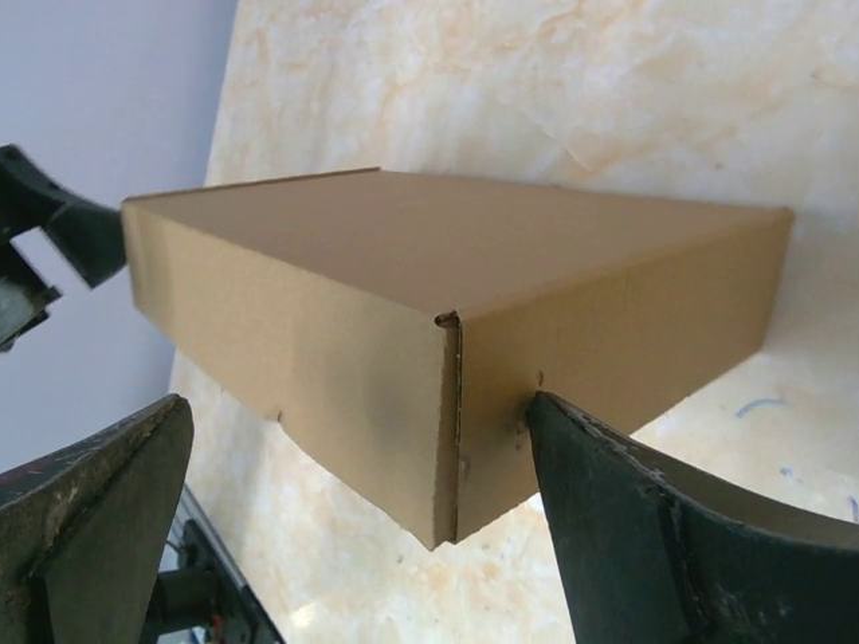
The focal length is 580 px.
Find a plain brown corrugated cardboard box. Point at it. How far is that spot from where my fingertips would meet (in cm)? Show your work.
Where the fingertips would meet: at (359, 406), depth ≈ 14.9 cm
Plain brown corrugated cardboard box: at (384, 298), depth ≈ 13.9 cm
Forward = object depth − fingertip depth = 13.9 − 14.9 = -1.0 cm
Right of the fingertips ≈ 0.6 cm
Down from the fingertips ≈ -2.7 cm
Straight-line distance = √(forward² + right² + down²) = √((-1.0)² + 0.6² + (-2.7)²) = 2.9 cm
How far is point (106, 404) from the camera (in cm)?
83.1
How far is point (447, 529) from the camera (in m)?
0.141
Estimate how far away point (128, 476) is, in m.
0.108
